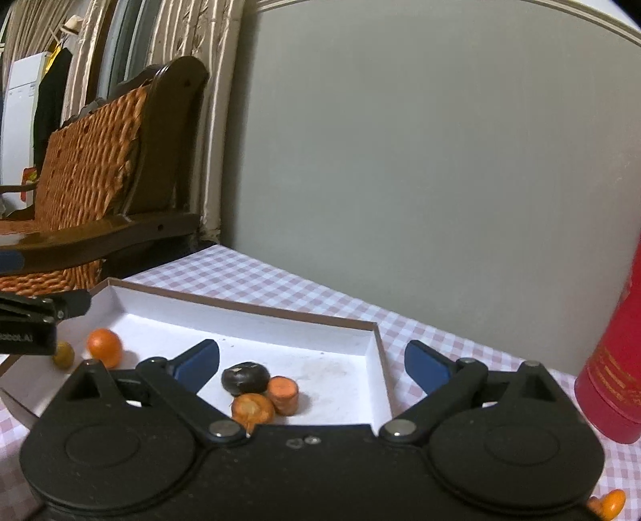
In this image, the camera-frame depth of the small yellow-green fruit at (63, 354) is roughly 20.7 centimetres.
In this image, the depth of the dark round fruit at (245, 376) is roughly 23.2 centimetres.
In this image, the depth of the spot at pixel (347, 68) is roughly 40.9 centimetres.
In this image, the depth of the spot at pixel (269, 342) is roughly 32.0 centimetres.
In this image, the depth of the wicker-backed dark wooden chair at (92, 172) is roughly 55.9 centimetres.
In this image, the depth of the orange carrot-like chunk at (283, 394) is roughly 22.6 centimetres.
